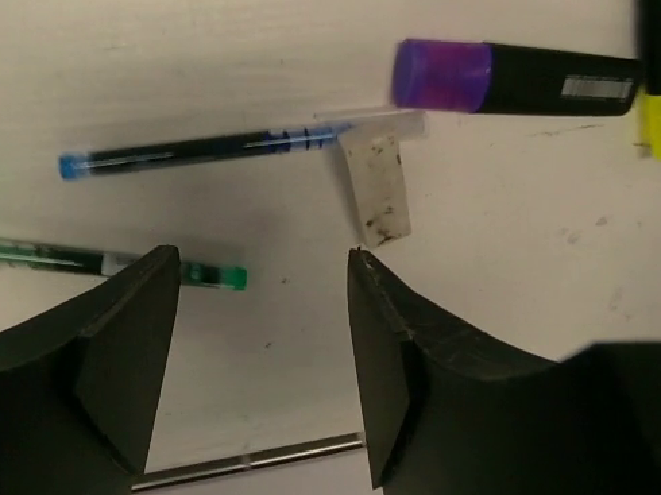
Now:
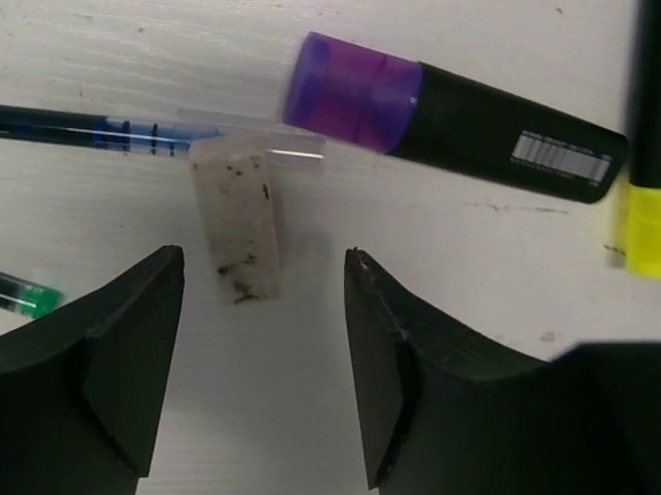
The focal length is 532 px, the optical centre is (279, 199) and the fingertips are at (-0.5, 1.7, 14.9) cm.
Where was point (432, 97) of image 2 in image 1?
[501, 66]
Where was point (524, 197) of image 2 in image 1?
[571, 121]
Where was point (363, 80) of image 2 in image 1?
[452, 65]
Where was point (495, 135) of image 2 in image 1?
[548, 82]
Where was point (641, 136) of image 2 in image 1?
[650, 58]
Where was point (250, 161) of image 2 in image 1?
[387, 140]
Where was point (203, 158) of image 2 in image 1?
[354, 146]
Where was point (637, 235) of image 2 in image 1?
[657, 131]
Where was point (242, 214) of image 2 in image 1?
[383, 178]
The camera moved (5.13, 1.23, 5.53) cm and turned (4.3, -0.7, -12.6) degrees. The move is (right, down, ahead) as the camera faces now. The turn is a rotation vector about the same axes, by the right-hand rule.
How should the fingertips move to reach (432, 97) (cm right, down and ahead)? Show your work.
In image 1: (501, 66)
Lens distortion: small
Without the rotation = (501, 66) rotated by (-4.3, 0.7, 12.6) degrees = (525, 158)
Shift in x = 525 − 432 = 93 px
Pixels from centre = 525 − 279 = 246 px
Depth = (focal length × move right − pixels from centre × move ahead) / shift = (532 × 5.13 − 246 × 5.53) / 93 = (2729.16 − 1360.38) / 93 = 1368.78 / 93 = 14.7 cm
Right of the camera = (x − centre x) × depth / focal length = (432 − 279) × 14.7 / 532 = 4.2 cm
Down from the camera = (y − centre y) × depth / focal length = (97 − 199) × 14.7 / 532 = -2.8 cm
From the fingertips = (right, down, depth) − fingertips = (4.2, -2.8, 14.7) − (-0.5, 1.7, 14.9) = (4.7, -4.5, -0.2) cm
Between the fingers? no
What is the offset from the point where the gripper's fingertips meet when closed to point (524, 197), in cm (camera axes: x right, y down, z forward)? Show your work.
In image 1: (571, 121)
Lens distortion: small
Without the rotation = (571, 121) rotated by (-4.3, 0.7, 12.6) degrees = (584, 227)
Shift in x = 584 − 524 = 60 px
Pixels from centre = 584 − 279 = 305 px
Depth = (focal length × move right − pixels from centre × move ahead) / shift = (532 × 5.13 − 305 × 5.53) / 60 = (2729.16 − 1686.65) / 60 = 1042.51 / 60 = 17.4 cm
Right of the camera = (x − centre x) × depth / focal length = (524 − 279) × 17.4 / 532 = 8.0 cm
Down from the camera = (y − centre y) × depth / focal length = (197 − 199) × 17.4 / 532 = -0.1 cm
From the fingertips = (right, down, depth) − fingertips = (8.0, -0.1, 17.4) − (-0.5, 1.7, 14.9) = (8.5, -1.8, 2.5) cm
Between the fingers? no
